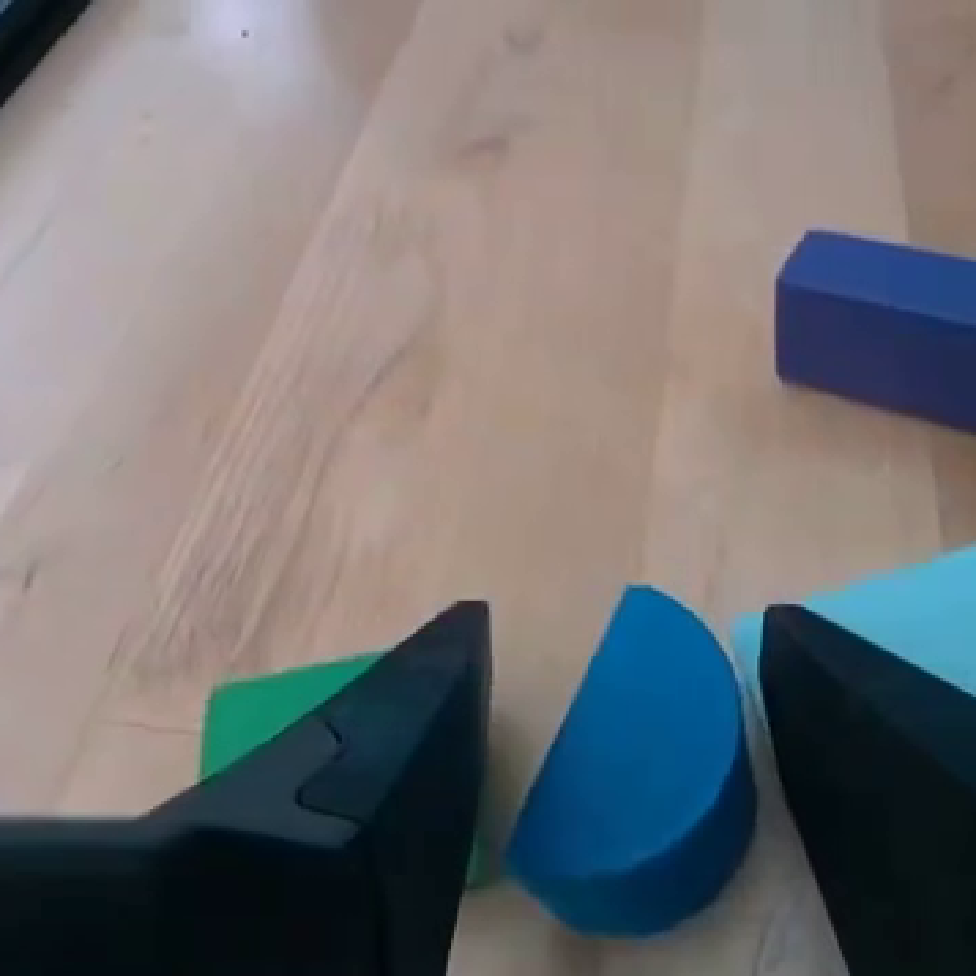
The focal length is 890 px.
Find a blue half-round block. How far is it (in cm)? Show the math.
Position in the image: (627, 766)
Edge pixels: (586, 932), (720, 645)
Span in the image = √((720 - 586)² + (932 - 645)²) = 317 px
Physical span ≈ 3.7 cm
Distance from the camera = focal length · physical span / span in the image = 890 · 3.7 / 317 = 10.4 cm
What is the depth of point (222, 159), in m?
0.25
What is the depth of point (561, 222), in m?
0.20
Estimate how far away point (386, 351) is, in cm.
19.1
